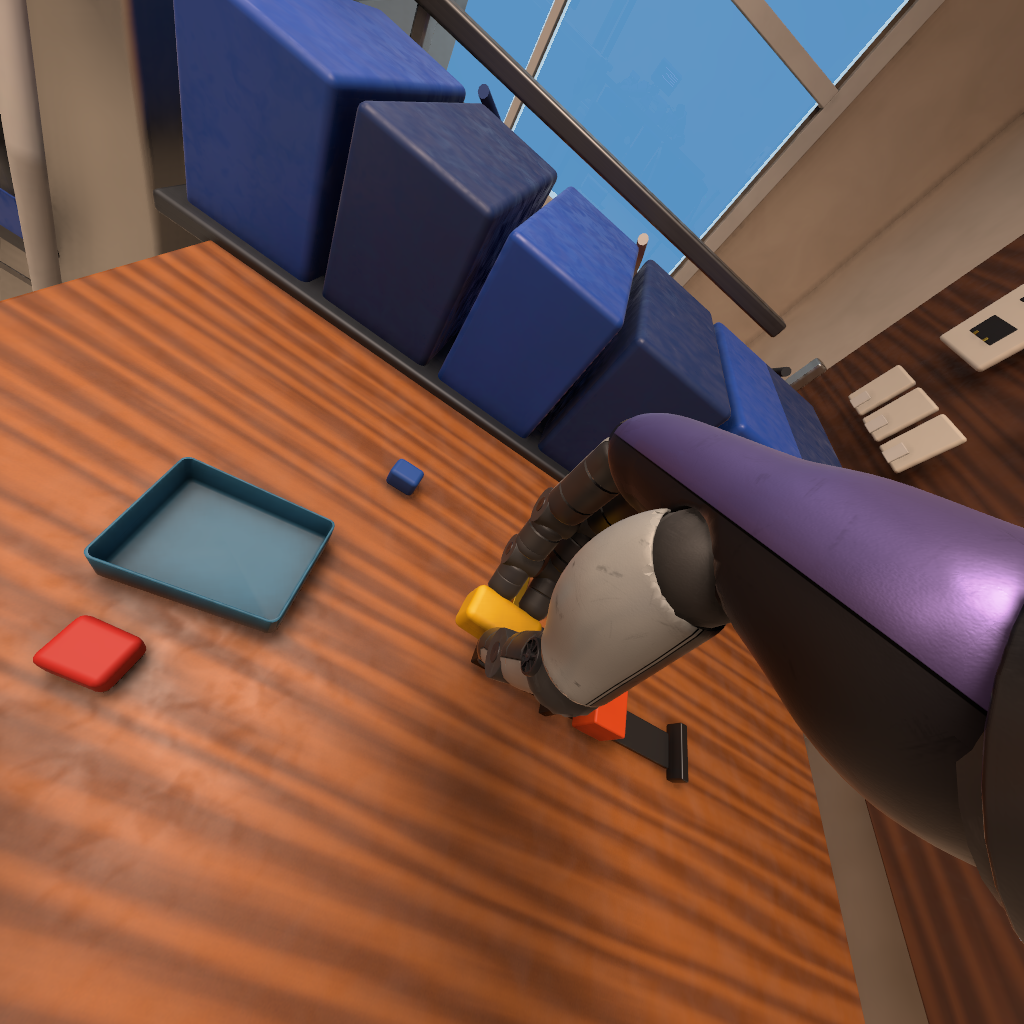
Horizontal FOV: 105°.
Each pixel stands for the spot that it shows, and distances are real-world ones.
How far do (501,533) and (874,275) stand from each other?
3.207 metres

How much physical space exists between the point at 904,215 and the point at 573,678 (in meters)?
3.945

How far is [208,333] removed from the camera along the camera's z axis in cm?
63.3

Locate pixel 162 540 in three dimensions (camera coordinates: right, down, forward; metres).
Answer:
(-0.412, 0.034, 0.463)

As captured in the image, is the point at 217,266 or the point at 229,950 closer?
the point at 229,950

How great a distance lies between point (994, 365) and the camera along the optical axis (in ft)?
4.301

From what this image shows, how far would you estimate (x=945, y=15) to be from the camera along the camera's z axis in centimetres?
200.8

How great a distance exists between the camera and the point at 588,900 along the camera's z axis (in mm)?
511

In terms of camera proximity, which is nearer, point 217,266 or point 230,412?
point 230,412

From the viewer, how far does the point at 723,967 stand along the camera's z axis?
1.831 feet

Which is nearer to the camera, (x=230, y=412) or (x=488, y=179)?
(x=230, y=412)

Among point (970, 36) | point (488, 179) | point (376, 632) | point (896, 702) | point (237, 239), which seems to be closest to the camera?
point (896, 702)

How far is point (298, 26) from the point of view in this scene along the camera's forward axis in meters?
0.570

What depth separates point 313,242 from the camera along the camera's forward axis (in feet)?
2.373

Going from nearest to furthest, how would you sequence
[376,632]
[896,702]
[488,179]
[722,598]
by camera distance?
[896,702]
[722,598]
[376,632]
[488,179]

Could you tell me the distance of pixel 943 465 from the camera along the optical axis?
1.274 meters

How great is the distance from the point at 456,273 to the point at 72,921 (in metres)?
0.867

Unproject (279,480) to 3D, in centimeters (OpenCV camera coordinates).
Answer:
(-34.0, -4.6, 57.4)

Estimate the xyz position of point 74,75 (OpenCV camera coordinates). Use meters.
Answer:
(-0.753, -0.752, 0.675)

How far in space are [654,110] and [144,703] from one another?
143.08 inches

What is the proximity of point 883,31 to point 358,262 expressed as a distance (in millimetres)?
3378

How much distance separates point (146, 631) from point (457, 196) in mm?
712

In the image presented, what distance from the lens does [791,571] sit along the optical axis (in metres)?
0.088
